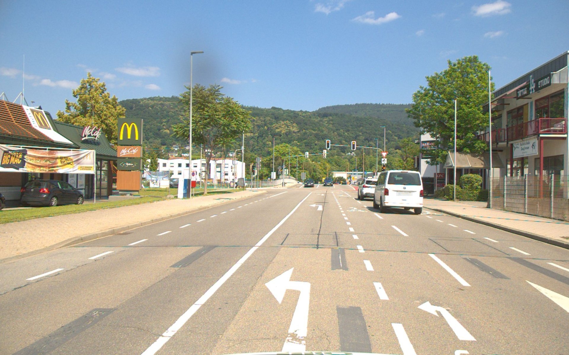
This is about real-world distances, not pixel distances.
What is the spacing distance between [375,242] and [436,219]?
8689 mm

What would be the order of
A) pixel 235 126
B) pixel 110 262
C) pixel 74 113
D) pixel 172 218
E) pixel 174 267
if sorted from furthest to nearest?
pixel 74 113 → pixel 235 126 → pixel 172 218 → pixel 110 262 → pixel 174 267

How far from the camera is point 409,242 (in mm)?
11785

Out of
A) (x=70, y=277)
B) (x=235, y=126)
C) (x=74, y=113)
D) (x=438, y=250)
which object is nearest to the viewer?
(x=70, y=277)

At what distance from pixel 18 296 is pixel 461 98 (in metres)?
35.8

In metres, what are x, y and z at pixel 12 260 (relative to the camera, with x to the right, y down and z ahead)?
(-5.26, 1.56, 9.08)

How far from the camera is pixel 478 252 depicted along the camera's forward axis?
34.9 ft

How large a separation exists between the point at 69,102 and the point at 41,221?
45.2 metres

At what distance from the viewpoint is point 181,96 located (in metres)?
38.6

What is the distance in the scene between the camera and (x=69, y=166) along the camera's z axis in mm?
20181

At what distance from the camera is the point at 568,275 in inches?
325

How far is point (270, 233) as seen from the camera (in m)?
13.0

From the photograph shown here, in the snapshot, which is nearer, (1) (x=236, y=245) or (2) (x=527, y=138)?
(1) (x=236, y=245)

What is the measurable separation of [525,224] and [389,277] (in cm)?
1133

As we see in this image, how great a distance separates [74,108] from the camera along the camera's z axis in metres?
56.6

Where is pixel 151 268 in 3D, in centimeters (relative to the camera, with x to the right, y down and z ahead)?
(-232, 152, 808)

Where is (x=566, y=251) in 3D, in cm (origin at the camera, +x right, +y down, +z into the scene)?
(641, 170, 1105)

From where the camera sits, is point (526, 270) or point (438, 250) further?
point (438, 250)

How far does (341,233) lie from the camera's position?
13.2 metres

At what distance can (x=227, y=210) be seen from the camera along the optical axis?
2271 centimetres

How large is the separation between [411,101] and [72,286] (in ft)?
114

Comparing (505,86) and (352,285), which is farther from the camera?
(505,86)

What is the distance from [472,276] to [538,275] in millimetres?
1257
